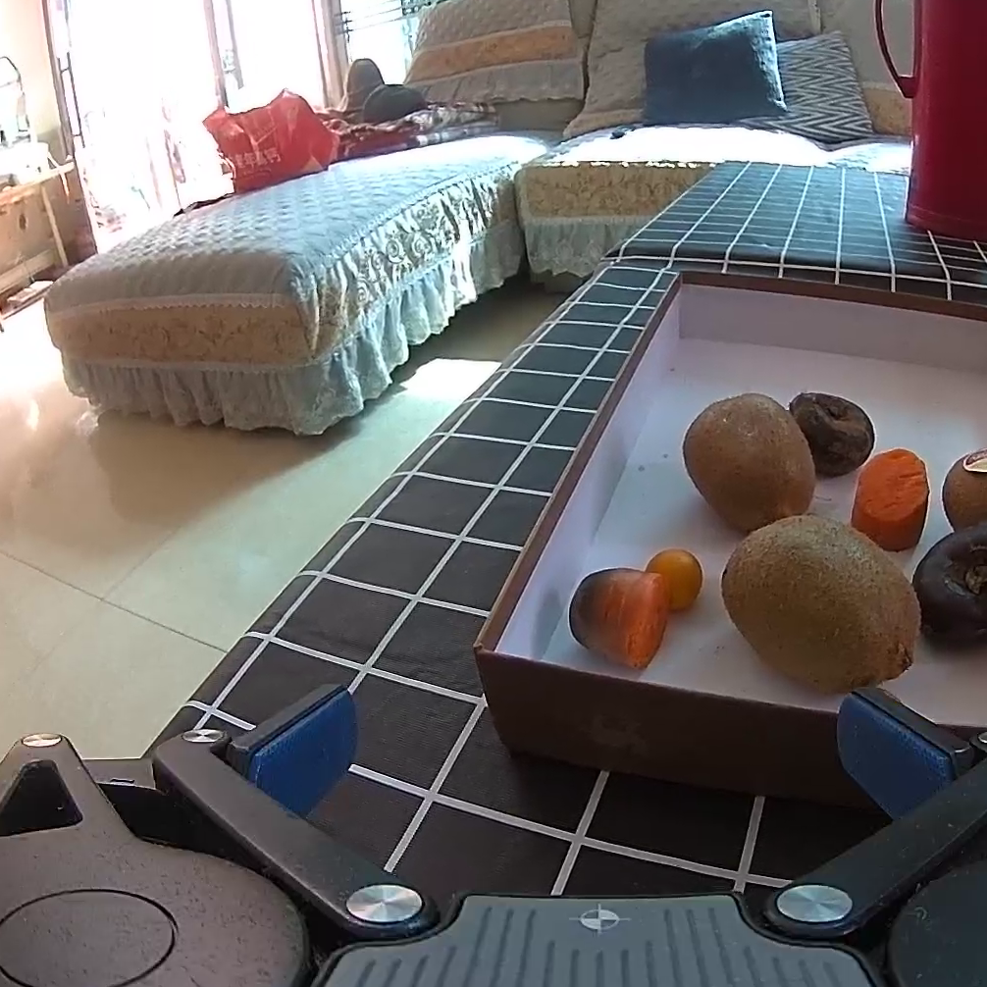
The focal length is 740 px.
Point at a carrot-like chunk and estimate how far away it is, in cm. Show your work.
Location: (623, 616)
Edge pixels: (571, 602), (666, 627)
Span in pixels = √((666 - 571)² + (627 - 602)²) = 98 px
Physical span ≈ 3.2 cm
Depth = focal length · physical span / span in pixels = 740 · 3.2 / 98 = 24.2 cm
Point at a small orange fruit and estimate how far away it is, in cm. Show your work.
Location: (677, 577)
Edge pixels: (662, 550), (694, 602)
Span in pixels = √((694 - 662)² + (602 - 550)²) = 61 px
Physical span ≈ 2.2 cm
Depth = focal length · physical span / span in pixels = 740 · 2.2 / 61 = 26.7 cm
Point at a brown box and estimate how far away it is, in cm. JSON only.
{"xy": [670, 727], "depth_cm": 18.6}
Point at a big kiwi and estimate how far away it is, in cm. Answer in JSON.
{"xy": [819, 601], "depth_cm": 21.1}
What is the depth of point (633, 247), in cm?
61.5
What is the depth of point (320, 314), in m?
1.186
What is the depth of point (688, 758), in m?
0.193
